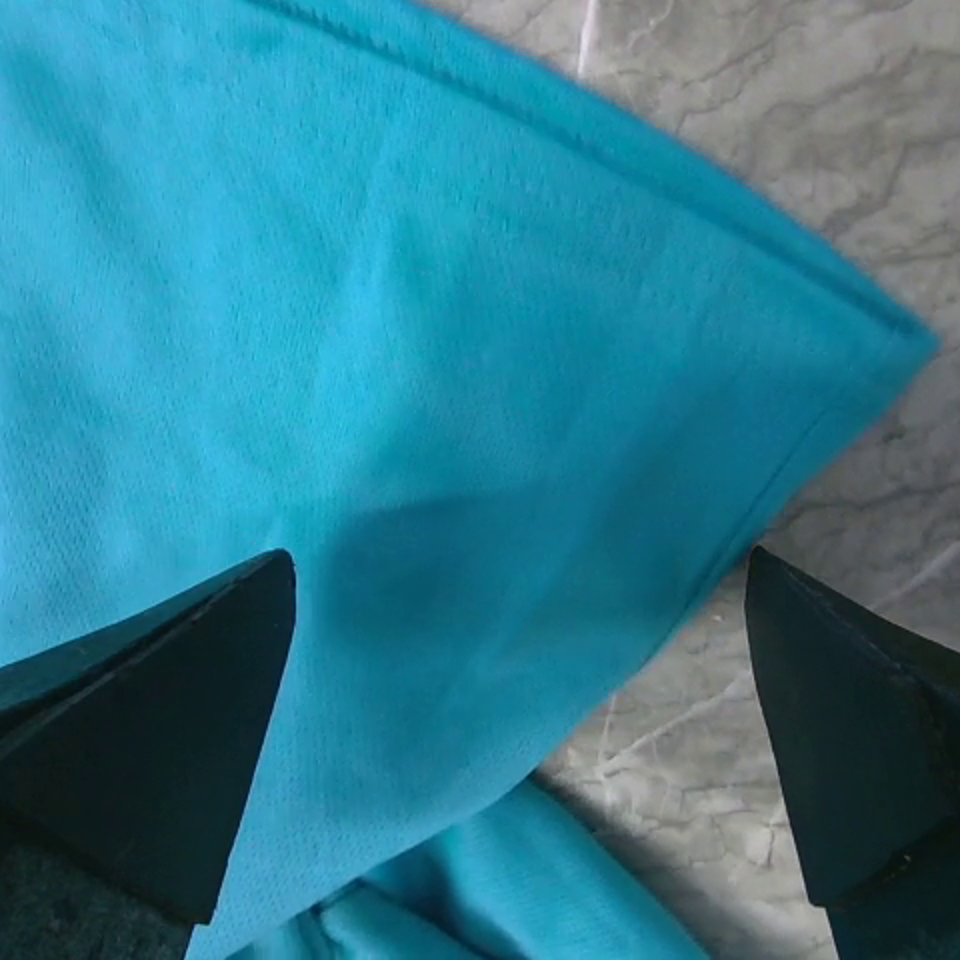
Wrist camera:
To bring the tool in line with the teal t-shirt @ (289, 301), nudge it left.
The teal t-shirt @ (289, 301) lies ahead of the gripper tips, along the gripper axis, by 46 mm.
